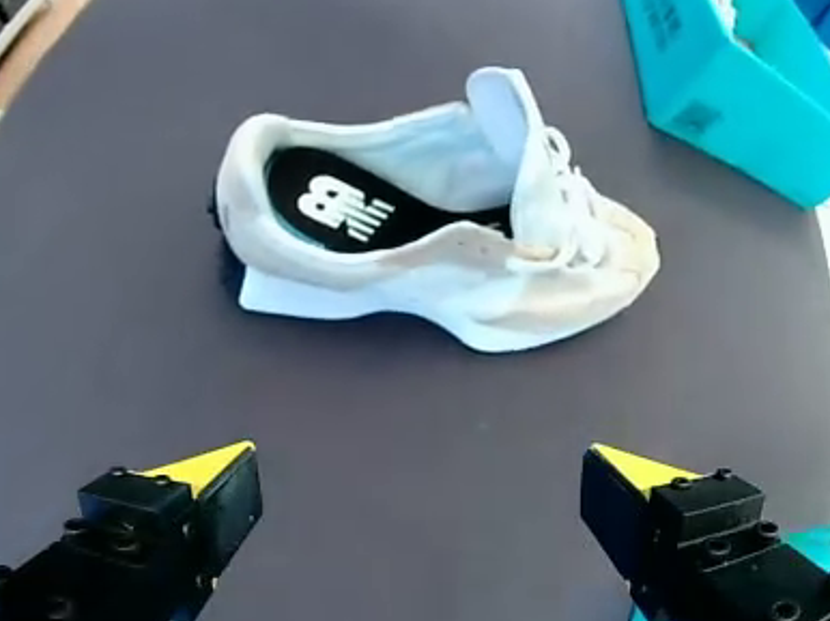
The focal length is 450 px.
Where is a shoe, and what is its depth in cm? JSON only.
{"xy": [409, 179], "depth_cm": 25.9}
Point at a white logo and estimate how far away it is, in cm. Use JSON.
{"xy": [338, 205], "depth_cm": 23.3}
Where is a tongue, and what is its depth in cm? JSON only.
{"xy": [502, 97], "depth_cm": 18.6}
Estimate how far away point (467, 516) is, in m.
0.260
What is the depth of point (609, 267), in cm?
26.7
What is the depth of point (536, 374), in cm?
29.9
